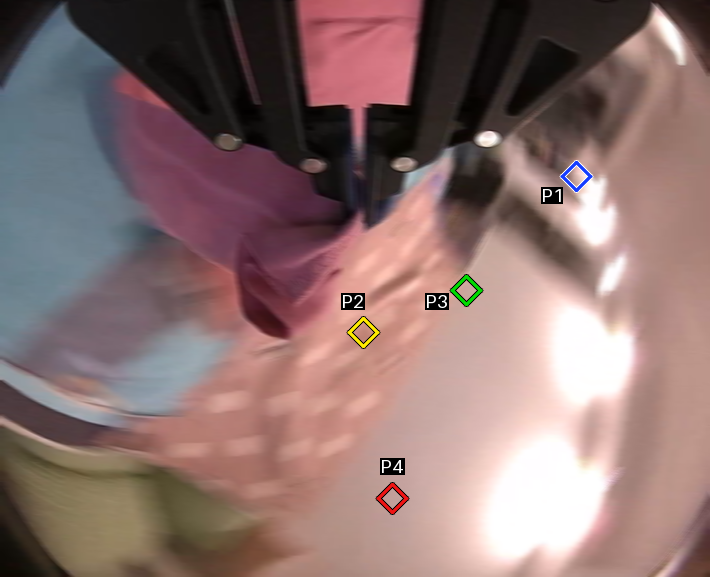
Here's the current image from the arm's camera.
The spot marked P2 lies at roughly 103.6 centimetres from the camera.
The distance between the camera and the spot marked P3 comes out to 152.3 centimetres.
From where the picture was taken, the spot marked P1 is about 292.6 centimetres away.
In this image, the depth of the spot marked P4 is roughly 93.8 centimetres.
